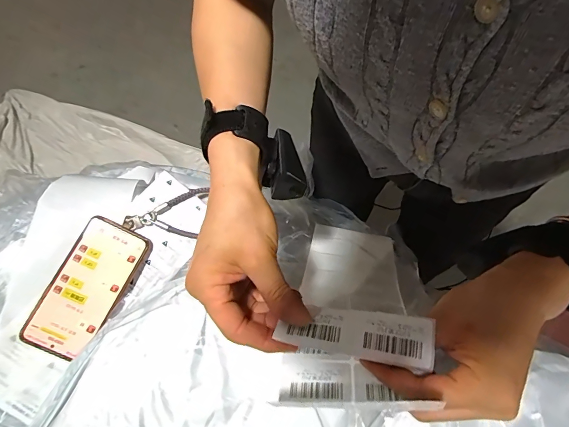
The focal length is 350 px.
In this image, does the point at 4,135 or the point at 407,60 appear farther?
the point at 4,135

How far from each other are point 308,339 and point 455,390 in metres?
0.091

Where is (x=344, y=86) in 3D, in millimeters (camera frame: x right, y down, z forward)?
(42, -88, 245)

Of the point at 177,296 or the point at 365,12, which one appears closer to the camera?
the point at 365,12

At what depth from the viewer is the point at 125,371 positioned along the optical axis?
1.256ft

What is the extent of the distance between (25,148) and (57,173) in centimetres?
15.0

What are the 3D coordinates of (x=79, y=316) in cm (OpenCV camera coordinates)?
(-24.3, 12.2, 41.7)

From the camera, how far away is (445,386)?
0.674ft

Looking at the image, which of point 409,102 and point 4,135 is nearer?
point 409,102

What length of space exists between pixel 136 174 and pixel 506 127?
1.523 feet

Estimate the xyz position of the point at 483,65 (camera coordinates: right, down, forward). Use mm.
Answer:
(99, -74, 176)

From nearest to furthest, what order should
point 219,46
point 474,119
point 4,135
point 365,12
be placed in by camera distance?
point 365,12 < point 474,119 < point 219,46 < point 4,135

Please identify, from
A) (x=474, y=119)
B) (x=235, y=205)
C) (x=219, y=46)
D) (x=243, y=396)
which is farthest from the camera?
(x=243, y=396)

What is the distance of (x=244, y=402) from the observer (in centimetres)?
38.3

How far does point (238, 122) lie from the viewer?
277 millimetres

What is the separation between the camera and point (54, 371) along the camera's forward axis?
41.3 centimetres

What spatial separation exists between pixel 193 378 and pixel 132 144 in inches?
46.13

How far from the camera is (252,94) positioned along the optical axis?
0.306 metres

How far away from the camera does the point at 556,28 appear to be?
14.8 centimetres

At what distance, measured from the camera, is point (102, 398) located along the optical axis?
37.3 cm

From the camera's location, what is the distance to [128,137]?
53.13 inches

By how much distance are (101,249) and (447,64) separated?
0.414 meters

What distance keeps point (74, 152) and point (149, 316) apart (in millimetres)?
1226
